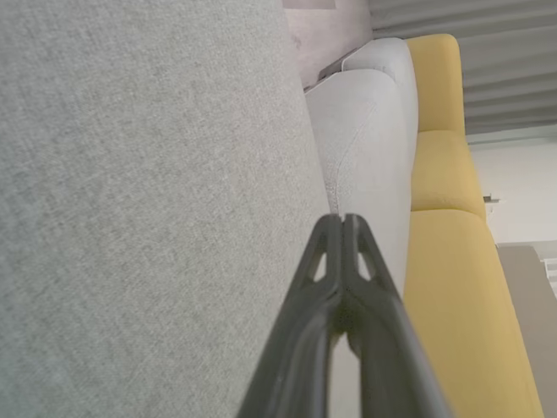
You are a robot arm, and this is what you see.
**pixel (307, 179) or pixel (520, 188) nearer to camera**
Pixel (307, 179).

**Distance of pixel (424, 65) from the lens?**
256.7 cm.

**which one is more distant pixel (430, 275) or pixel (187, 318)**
Pixel (430, 275).

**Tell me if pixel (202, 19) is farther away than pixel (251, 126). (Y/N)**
N.

